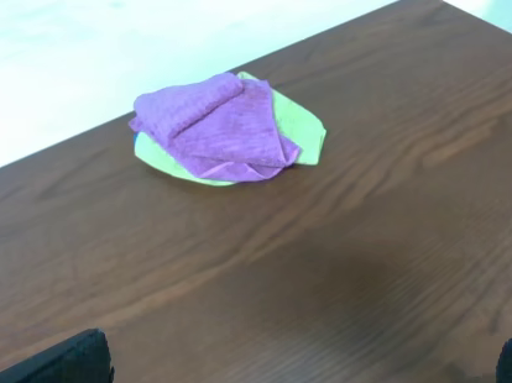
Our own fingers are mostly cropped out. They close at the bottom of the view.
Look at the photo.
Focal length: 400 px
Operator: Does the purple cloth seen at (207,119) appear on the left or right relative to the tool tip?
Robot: Left!
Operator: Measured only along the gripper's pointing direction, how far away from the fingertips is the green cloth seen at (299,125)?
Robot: Around 41.7 centimetres forward.
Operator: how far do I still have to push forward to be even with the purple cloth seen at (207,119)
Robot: That'd be 38.6 centimetres.
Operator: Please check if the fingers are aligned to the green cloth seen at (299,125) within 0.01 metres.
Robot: no
